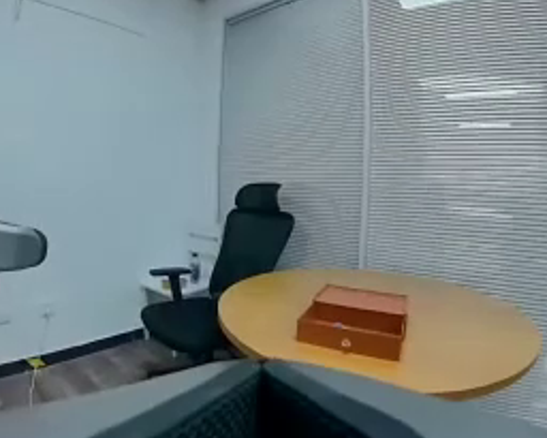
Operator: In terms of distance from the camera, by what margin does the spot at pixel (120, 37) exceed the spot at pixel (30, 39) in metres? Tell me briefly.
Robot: 0.4 meters.
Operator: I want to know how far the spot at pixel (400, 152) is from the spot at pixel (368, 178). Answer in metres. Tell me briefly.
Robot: Somewhere around 0.2 meters.
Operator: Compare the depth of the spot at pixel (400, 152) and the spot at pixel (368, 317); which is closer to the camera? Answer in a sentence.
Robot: The spot at pixel (368, 317) is closer to the camera.
